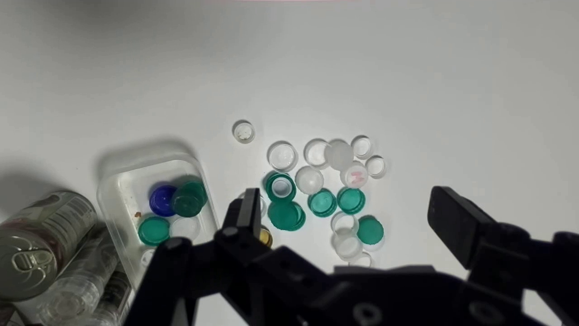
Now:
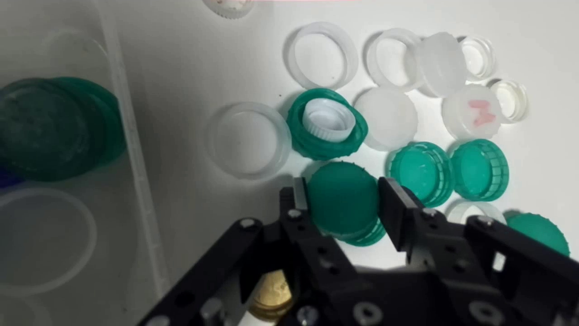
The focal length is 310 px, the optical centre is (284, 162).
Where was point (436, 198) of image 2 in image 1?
[330, 211]
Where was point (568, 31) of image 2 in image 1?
[429, 123]
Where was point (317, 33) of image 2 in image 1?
[282, 144]
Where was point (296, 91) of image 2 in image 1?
[271, 170]
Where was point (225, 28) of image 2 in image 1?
[242, 147]
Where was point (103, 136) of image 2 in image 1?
[203, 203]
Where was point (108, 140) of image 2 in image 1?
[204, 203]
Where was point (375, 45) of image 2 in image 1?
[310, 148]
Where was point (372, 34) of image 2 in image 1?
[310, 140]
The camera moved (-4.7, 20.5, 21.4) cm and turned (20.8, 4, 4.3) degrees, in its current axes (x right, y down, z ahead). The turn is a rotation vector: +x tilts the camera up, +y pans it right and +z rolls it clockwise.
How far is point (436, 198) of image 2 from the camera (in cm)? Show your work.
Match in image 1: (330, 211)
Lens distortion: small
Without the rotation = (330, 211) rotated by (-20.8, -4, -4.3) degrees = (321, 335)
Parallax in y = 335 − 198 = 137 px
Pixels from centre = 335 − 162 = 173 px
Depth = (focal length × move down − pixels from centre × move ahead) / parallax = (310 × 20.5 − 173 × 21.4) / 137 = (6355 − 3702.2) / 137 = 2652.8 / 137 = 19.4 cm
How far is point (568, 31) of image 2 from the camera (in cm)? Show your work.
Match in image 1: (429, 123)
Lens distortion: small
Without the rotation = (429, 123) rotated by (-20.8, -4, -4.3) degrees = (406, 227)
Parallax in y = 227 − 31 = 196 px
Pixels from centre = 227 − 162 = 65 px
Depth = (focal length × move down − pixels from centre × move ahead) / parallax = (310 × 20.5 − 65 × 21.4) / 196 = (6355 − 1391) / 196 = 4964 / 196 = 25.3 cm
